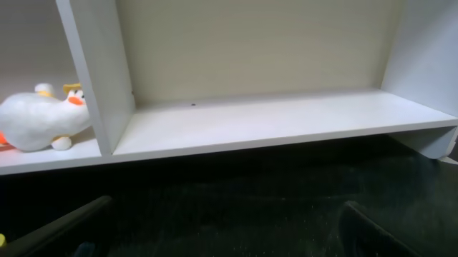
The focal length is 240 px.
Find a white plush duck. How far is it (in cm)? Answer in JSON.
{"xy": [39, 122], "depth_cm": 28.4}
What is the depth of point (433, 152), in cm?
42.1
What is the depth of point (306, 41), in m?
0.47
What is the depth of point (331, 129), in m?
0.35
